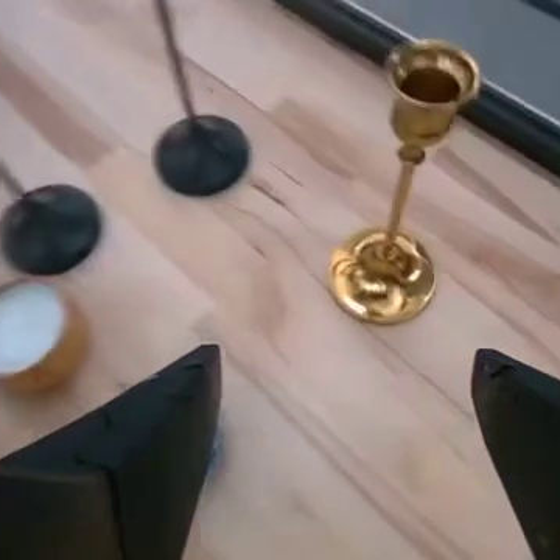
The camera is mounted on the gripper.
**Is the gold holder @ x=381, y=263 left or right of the gripper, and by how much? Answer in a sentence.**
Seen from the wrist camera, the gold holder is offset from the fingertips by 3.7 cm right.

**How far is the gold holder beyond where the jaws currently end, along the gripper axis? Answer in a sentence.**
The along-axis distance from the fingertips to the gold holder works out to 18.8 cm.

